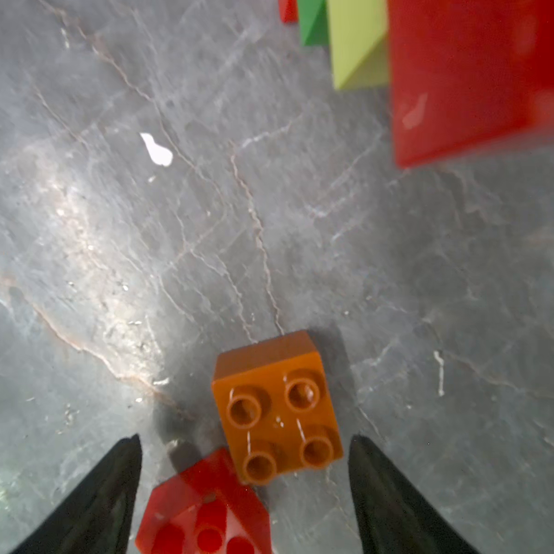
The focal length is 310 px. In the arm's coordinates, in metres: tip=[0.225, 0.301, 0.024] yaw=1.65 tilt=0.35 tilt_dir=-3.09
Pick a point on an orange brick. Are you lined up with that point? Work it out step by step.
Orange brick: at (268, 383)
Spot straight below the gripper: (248, 453)
Offset right in the picture ≈ 0.005 m
Offset up in the picture ≈ 0.024 m
Picture right, in the arm's axes = (cos(yaw), sin(yaw)) = (cos(1.65), sin(1.65)) = (-0.079, 0.997)
Picture up, in the arm's axes = (-sin(yaw), cos(yaw)) = (-0.997, -0.079)
Move = offset right × picture right + offset up × picture up = 0.005 × (-0.079, 0.997) + 0.024 × (-0.997, -0.079) = (-0.024, 0.003) m
Goal = tip + move = (0.225, 0.301) + (-0.024, 0.003) = (0.201, 0.304) m
Distance to move = √((-0.024)² + 0.003²) = 0.024 m
Lined up (within 0.02 m)? 0.024 ≥ 0.02, so no
